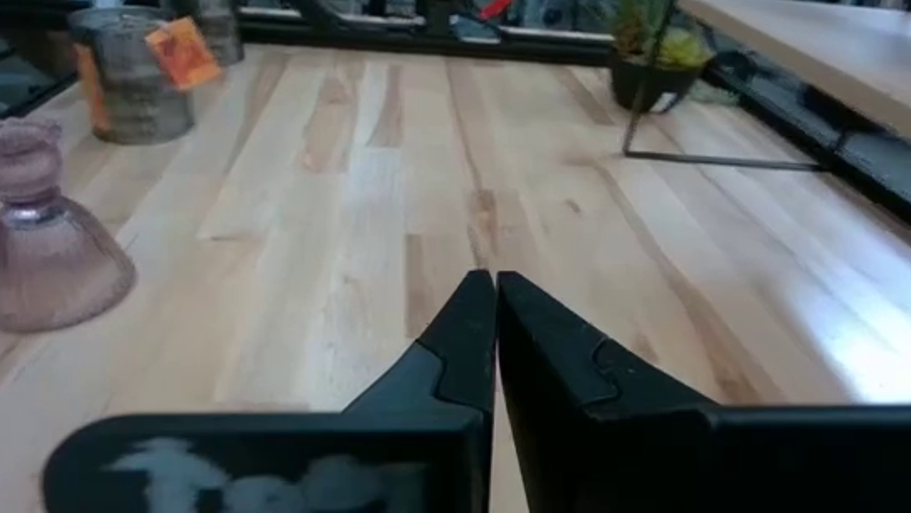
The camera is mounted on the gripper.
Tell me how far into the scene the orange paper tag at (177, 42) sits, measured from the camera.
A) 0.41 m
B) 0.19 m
A) 0.41 m
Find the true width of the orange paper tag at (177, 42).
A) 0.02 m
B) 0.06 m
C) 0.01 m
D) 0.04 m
D) 0.04 m
